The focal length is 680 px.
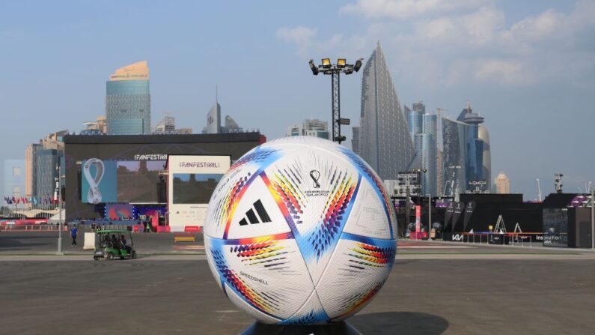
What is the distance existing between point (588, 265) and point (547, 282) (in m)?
10.3

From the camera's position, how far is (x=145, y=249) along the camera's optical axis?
162 feet

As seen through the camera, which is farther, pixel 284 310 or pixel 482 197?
pixel 482 197

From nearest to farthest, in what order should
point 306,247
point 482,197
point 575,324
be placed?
1. point 306,247
2. point 575,324
3. point 482,197

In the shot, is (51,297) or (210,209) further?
(51,297)

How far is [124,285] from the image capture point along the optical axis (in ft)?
77.5

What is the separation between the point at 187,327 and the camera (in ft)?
46.1

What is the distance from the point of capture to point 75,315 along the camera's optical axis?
1598 cm

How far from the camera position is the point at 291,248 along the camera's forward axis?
22.9 ft

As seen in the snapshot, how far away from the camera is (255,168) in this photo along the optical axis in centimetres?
756

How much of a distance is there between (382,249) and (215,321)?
8.16 m

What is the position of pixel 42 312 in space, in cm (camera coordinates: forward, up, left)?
(1662, -354, 623)

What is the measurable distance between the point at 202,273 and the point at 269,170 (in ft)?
68.8

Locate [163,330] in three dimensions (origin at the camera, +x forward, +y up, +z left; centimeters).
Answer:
(1364, -325, 268)

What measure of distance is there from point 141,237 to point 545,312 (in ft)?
206

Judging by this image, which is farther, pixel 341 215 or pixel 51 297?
pixel 51 297

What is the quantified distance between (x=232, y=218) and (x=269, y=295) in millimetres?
912

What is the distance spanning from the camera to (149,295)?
20.2 meters

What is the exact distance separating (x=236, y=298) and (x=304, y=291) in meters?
0.93

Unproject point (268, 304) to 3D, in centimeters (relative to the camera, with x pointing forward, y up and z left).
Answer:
(732, -147, 31)

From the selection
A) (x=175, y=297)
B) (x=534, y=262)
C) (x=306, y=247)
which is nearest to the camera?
(x=306, y=247)

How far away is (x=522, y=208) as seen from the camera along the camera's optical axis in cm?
7238

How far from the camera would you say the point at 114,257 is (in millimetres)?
38969
